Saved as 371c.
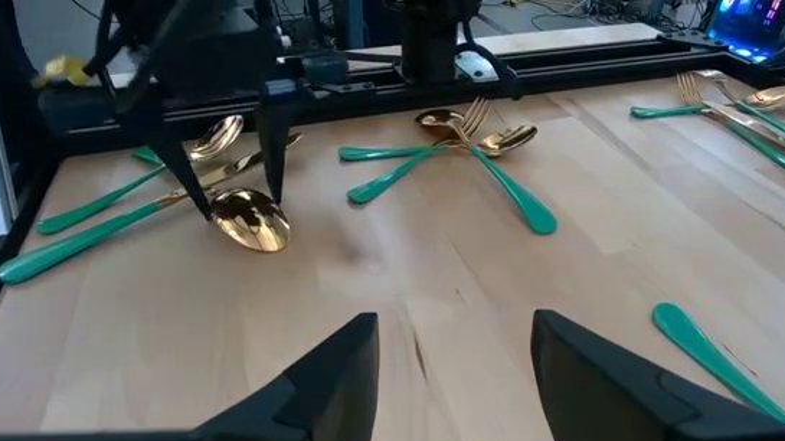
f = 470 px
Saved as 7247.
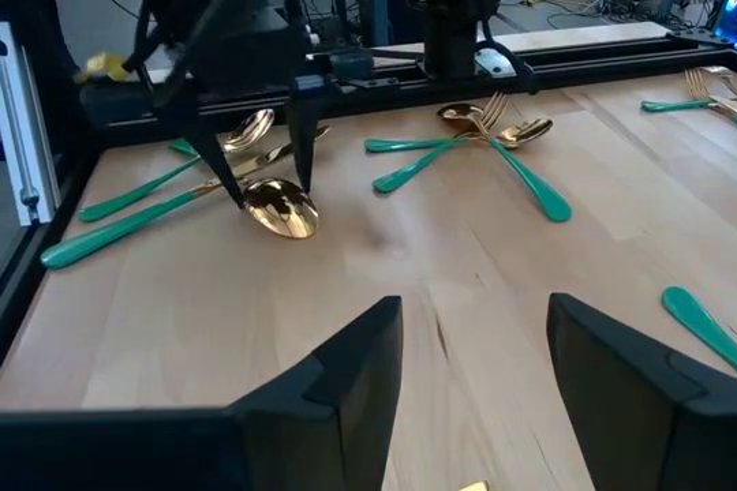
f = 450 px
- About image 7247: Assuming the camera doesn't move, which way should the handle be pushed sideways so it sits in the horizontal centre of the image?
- Right
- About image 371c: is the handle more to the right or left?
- Left
